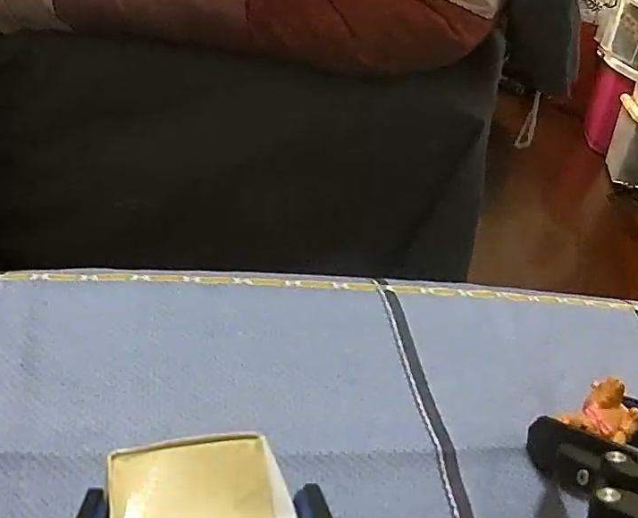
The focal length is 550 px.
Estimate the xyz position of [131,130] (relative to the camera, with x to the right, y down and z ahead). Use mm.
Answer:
(-185, -137, 532)

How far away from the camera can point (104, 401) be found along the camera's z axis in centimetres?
16.2

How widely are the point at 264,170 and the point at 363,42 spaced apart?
0.515 ft

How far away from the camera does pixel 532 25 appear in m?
0.431

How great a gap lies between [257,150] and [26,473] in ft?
1.342

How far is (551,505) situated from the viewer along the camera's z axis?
16.8 centimetres

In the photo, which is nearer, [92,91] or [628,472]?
[628,472]

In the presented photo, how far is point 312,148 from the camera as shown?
49.4 centimetres

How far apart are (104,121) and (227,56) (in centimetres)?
15.8

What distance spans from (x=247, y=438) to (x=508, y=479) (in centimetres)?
11.0

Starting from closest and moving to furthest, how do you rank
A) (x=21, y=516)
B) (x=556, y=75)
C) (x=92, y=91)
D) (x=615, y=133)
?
(x=21, y=516) → (x=556, y=75) → (x=92, y=91) → (x=615, y=133)

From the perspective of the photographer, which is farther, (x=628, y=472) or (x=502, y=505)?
(x=502, y=505)

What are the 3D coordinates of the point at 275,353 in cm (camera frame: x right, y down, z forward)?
(-1.5, 3.4, 19.5)

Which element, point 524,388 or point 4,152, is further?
point 4,152

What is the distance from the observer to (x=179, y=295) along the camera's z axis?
0.207 meters

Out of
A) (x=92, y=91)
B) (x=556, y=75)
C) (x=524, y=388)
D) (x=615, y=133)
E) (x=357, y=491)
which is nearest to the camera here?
(x=357, y=491)

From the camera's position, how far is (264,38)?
44.8cm

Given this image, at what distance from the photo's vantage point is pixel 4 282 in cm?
19.4

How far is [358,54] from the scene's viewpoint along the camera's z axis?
1.434ft

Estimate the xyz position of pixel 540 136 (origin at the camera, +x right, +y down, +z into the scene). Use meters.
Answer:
(0.932, -0.536, 2.138)

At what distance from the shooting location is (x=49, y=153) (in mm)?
571

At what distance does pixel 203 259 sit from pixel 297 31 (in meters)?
0.266

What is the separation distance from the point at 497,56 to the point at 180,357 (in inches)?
16.45
